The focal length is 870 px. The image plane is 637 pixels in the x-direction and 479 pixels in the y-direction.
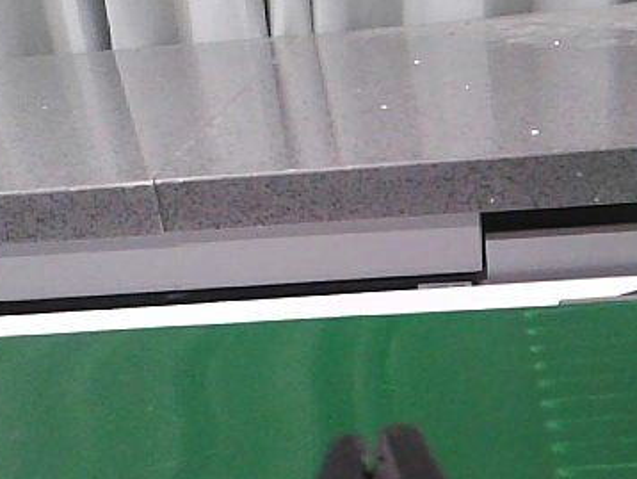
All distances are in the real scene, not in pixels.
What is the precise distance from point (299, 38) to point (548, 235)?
0.65 meters

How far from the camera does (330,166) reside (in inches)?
23.47

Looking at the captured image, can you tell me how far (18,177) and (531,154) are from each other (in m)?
0.37

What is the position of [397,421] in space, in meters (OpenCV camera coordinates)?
(0.032, 0.073, 0.352)

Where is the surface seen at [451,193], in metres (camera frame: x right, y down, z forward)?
(0.089, -0.031, 0.585)

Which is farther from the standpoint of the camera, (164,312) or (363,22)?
(363,22)

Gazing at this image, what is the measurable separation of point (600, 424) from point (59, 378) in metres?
0.25

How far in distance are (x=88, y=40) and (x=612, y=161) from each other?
895 mm

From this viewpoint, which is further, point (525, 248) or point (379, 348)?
point (525, 248)

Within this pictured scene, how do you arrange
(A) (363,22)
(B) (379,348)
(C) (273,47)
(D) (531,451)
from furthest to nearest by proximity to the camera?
(A) (363,22) > (C) (273,47) > (B) (379,348) > (D) (531,451)

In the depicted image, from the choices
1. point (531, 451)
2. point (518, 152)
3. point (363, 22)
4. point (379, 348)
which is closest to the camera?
point (531, 451)

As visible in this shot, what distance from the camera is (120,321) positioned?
0.64 meters

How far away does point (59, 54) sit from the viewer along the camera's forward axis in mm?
1244

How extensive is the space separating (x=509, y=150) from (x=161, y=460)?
0.34m

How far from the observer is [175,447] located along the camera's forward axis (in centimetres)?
35.5

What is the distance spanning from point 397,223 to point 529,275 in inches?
4.03

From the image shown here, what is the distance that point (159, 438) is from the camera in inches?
14.23

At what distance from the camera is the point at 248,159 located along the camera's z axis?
0.63 m

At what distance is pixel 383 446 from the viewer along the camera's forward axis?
10.7 cm

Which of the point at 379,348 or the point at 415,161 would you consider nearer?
the point at 379,348

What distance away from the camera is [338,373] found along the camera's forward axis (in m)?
0.39

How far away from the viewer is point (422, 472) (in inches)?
3.86

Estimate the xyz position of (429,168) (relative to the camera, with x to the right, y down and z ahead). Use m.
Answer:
(0.074, -0.047, 0.581)
